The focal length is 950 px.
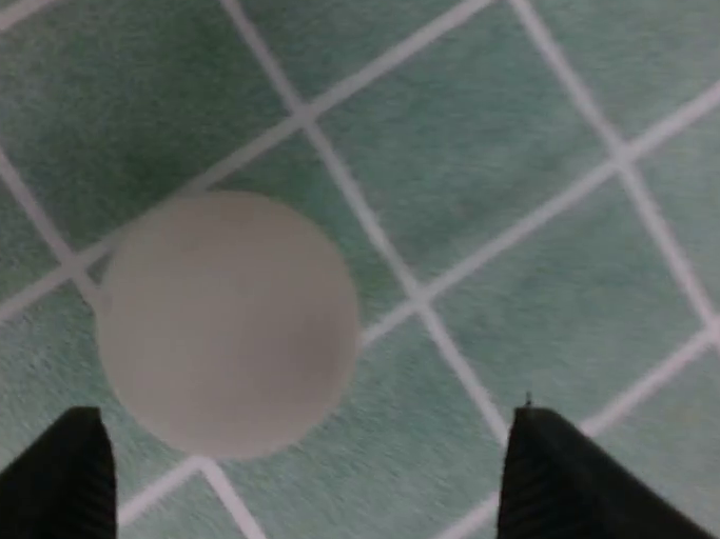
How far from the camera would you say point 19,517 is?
0.087 m

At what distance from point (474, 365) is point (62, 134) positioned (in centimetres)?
8.4

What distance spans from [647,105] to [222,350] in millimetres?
102

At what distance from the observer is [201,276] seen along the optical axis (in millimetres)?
137

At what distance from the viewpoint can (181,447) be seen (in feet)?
0.455

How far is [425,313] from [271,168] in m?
0.038

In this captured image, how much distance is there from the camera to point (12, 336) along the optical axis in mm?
150

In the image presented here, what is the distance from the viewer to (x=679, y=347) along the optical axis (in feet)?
0.628

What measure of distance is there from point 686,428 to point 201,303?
0.347ft

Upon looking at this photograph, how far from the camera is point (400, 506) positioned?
172 millimetres

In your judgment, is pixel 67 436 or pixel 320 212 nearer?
pixel 67 436

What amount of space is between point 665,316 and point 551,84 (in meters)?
0.050

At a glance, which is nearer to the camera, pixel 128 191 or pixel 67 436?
pixel 67 436

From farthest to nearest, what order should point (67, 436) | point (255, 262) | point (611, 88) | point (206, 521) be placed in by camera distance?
point (611, 88) > point (206, 521) > point (255, 262) > point (67, 436)

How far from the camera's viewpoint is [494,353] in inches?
7.02

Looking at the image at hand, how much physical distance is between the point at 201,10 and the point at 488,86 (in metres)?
0.055

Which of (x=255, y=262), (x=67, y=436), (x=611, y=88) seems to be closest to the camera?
(x=67, y=436)

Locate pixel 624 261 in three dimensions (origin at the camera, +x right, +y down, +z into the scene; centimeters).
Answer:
(5.1, -0.2, 18.7)

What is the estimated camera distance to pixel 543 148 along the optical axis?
18.1cm

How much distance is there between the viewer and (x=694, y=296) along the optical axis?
0.192 meters

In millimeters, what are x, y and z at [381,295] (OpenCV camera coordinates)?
(4, 5, 171)

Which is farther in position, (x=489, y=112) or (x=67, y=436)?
(x=489, y=112)

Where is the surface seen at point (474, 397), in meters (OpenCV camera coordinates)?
(0.021, 0.023, 0.177)
